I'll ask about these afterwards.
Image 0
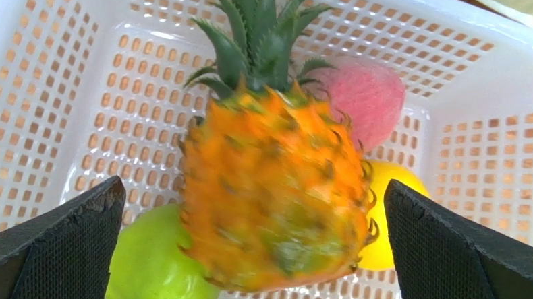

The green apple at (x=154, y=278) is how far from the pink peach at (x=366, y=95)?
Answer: 0.178m.
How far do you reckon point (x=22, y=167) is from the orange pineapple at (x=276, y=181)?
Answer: 0.153m.
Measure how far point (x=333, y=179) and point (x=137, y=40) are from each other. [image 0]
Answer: 0.202m.
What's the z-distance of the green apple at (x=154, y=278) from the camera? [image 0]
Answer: 0.248m.
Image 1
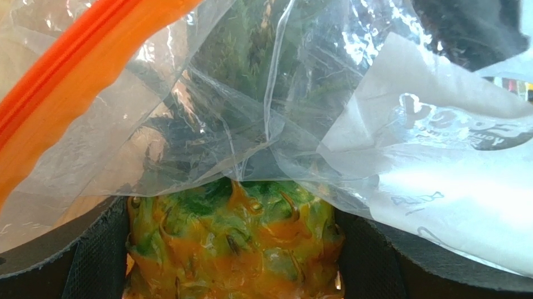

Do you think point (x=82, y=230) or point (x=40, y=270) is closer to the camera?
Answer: Point (x=40, y=270).
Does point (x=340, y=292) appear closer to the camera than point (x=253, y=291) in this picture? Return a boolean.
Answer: False
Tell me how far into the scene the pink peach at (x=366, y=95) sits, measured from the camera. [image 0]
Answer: 0.298m.
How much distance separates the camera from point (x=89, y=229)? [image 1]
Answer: 0.092m.
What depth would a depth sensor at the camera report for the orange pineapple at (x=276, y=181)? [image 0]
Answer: 0.201m.
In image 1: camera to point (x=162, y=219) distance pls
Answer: 0.102m.
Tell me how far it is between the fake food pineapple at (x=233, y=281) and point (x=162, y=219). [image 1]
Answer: 0.027m.
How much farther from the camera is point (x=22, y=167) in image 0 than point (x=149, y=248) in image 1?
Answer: 0.148m.
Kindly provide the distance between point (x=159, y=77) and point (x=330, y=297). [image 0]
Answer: 0.212m.
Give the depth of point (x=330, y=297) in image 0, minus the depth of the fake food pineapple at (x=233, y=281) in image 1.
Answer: 0.237m.
